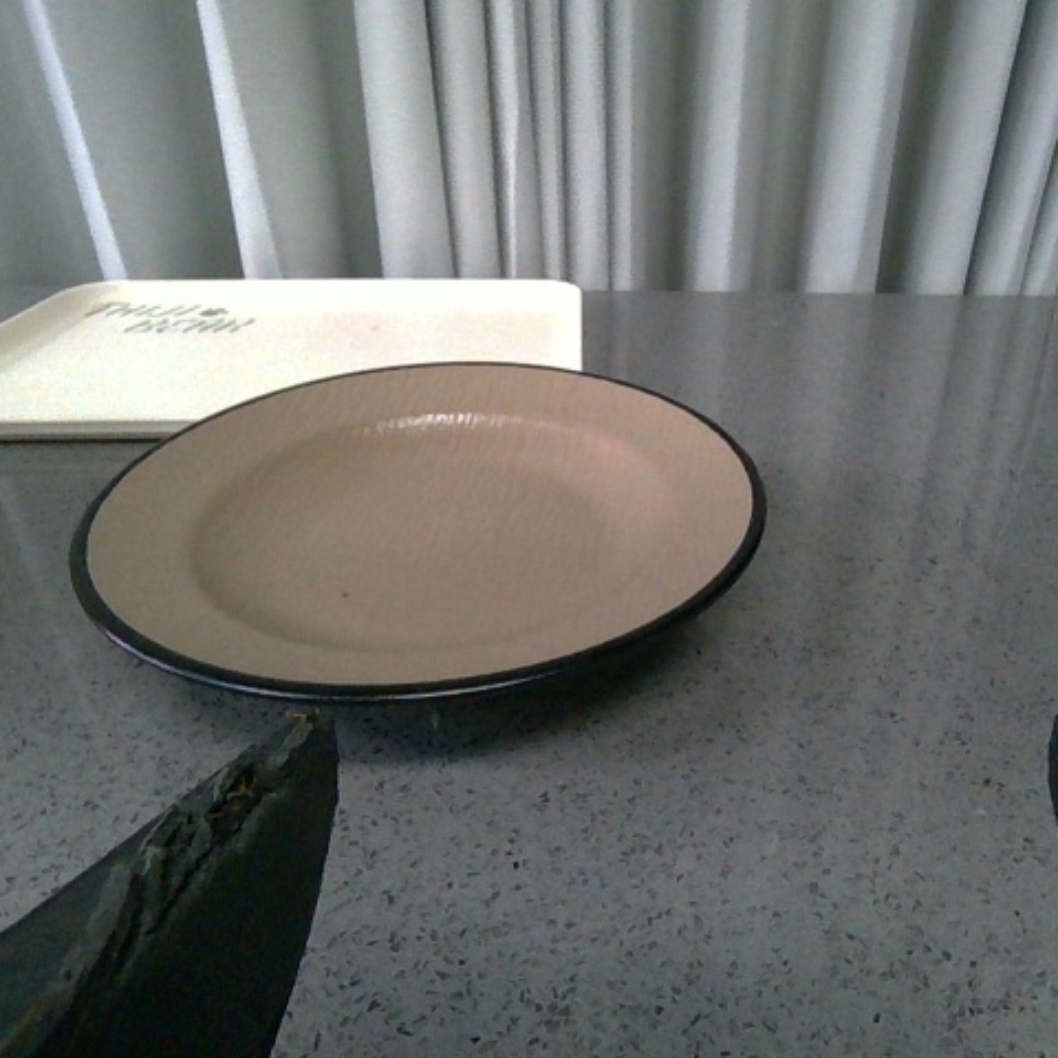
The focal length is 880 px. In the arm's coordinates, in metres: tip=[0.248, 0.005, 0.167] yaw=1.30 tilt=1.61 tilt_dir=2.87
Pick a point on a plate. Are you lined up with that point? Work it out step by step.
Plate: at (397, 534)
Where the gripper would land if lowered straight down: below the image
Offset right in the image ~ -0.088 m
Offset up in the image ~ 0.215 m
Image right, in the arm's axes = (cos(yaw), sin(yaw)) = (cos(1.30), sin(1.30)) = (0.267, 0.964)
Image up, in the arm's axes = (-sin(yaw), cos(yaw)) = (-0.964, 0.267)
Move = offset right * image right + offset up * image up = -0.088 * (0.267, 0.964) + 0.215 * (-0.964, 0.267) = (-0.231, -0.027) m
Target = tip + move = (0.248, 0.005) + (-0.231, -0.027) = (0.017, -0.022) m
Length of the move = sqrt((-0.231)**2 + (-0.027)**2) = 0.233 m
Lined up (within 0.02 m)? 0.233 >= 0.02, so no
